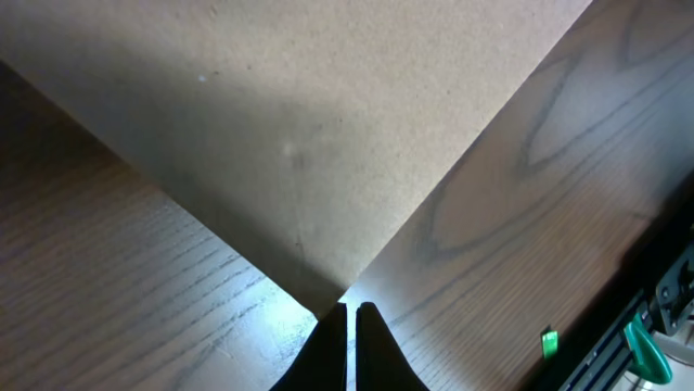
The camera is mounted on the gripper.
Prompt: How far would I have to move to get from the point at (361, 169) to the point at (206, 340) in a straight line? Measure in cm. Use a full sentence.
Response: The point at (361, 169) and the point at (206, 340) are 14.4 centimeters apart.

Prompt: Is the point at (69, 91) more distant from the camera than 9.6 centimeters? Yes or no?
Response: No

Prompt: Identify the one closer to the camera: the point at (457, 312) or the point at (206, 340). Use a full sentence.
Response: Checking the point at (457, 312) against the point at (206, 340), the one with less depth is the point at (206, 340).

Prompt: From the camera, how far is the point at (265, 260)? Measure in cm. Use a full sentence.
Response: The distance between the camera and the point at (265, 260) comes out to 7.4 centimeters.

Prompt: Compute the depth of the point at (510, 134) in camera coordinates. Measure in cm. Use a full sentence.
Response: The distance between the camera and the point at (510, 134) comes out to 24.2 centimeters.

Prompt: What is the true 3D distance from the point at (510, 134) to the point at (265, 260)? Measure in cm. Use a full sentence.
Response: The point at (510, 134) and the point at (265, 260) are 21.9 centimeters apart.

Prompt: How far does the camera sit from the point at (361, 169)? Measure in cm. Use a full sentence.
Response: By my estimate, the point at (361, 169) is 7.6 centimeters from the camera.

